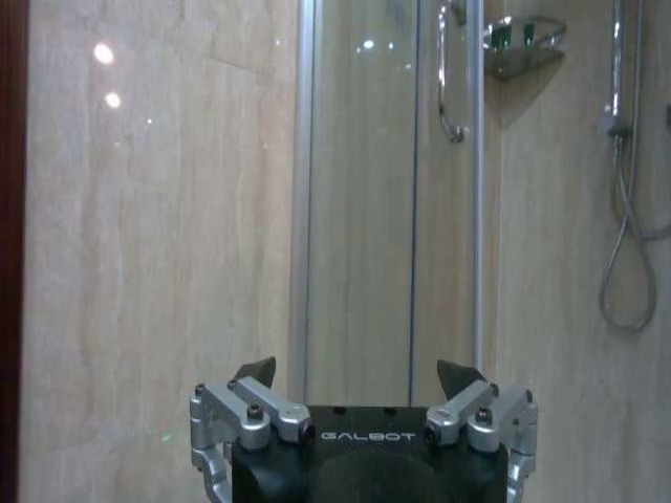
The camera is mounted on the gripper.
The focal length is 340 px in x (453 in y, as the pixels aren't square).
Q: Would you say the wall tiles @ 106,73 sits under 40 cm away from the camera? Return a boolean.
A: false
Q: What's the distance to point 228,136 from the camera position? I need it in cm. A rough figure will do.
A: approximately 75 cm
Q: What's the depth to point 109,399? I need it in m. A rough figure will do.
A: approximately 0.64 m
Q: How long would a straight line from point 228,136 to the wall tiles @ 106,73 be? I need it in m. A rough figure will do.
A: approximately 0.23 m
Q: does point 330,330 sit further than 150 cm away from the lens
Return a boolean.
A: false
